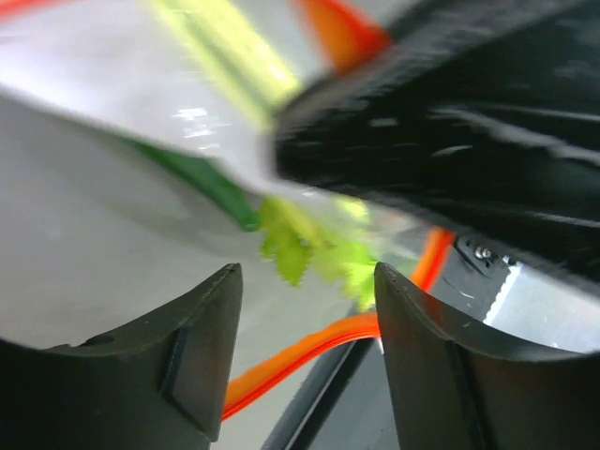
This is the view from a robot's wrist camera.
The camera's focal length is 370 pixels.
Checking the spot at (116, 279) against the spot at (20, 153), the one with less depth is the spot at (20, 153).
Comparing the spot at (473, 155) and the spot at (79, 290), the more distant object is the spot at (79, 290).
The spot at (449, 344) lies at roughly 0.072 metres from the camera.
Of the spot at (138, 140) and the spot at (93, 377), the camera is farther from the spot at (138, 140).
